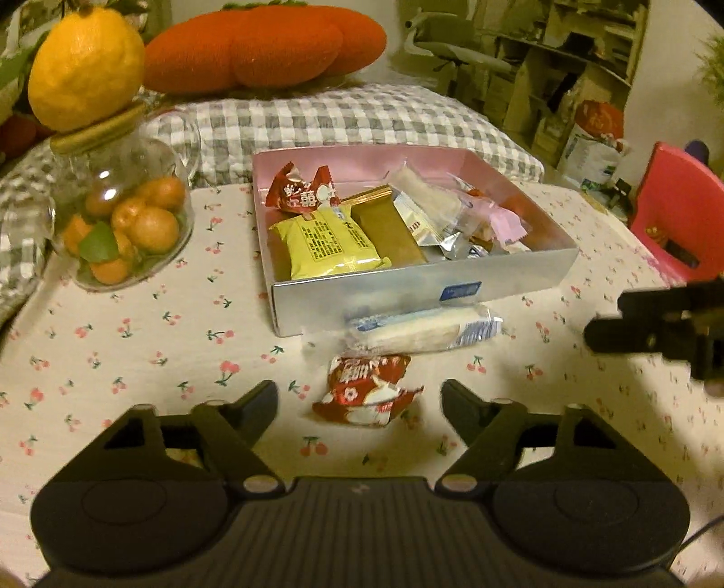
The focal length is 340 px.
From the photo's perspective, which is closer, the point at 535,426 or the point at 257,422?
the point at 535,426

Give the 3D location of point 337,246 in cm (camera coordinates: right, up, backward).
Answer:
(-1.2, 3.6, -20.0)

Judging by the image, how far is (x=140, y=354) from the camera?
18.3cm

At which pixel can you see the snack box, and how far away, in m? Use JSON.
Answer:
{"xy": [420, 290], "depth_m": 0.211}

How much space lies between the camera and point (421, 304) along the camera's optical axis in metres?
0.221

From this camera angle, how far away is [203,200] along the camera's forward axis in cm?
30.1

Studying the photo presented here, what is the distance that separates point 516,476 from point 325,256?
6.31 inches

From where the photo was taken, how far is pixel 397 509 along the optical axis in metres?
0.052

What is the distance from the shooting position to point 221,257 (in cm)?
25.2

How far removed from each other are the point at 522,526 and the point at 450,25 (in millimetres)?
2156

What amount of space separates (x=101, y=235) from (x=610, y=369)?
40.7cm

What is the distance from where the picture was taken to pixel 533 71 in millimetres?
1589

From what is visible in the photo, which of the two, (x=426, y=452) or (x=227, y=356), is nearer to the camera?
(x=426, y=452)

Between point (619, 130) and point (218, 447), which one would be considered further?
point (619, 130)

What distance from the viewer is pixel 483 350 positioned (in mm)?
216

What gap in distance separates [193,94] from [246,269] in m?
0.273

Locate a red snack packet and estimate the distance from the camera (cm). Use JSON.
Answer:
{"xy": [367, 391], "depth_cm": 15.0}

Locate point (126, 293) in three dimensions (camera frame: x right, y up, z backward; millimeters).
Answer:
(-179, 10, -215)

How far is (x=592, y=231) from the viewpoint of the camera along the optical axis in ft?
1.231
